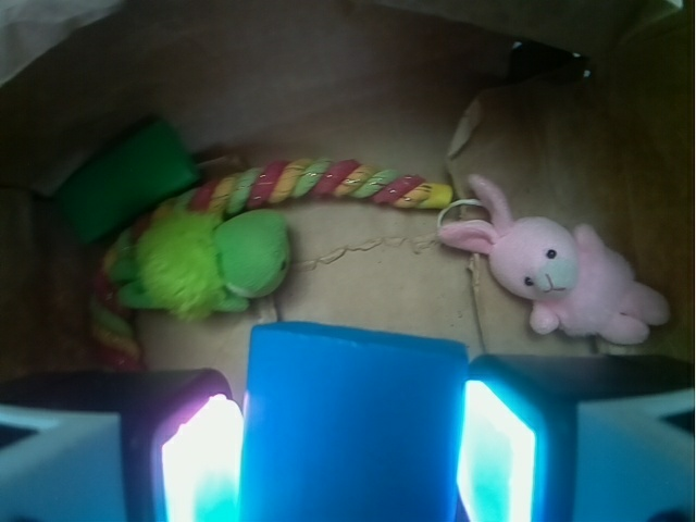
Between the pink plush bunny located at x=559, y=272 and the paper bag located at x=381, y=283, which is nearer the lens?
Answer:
the pink plush bunny
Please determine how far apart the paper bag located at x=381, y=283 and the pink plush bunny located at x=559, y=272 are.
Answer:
~3.2in
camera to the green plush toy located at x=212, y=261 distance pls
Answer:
~5.6in
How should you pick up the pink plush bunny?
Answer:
Grip it gently around its soft body rather than pulling on its ears or the loop.
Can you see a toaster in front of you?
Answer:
No, there is no toaster in view.
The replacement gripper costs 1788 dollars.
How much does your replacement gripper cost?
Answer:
The replacement gripper costs 1788 dollars.
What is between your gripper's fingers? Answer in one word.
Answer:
Block
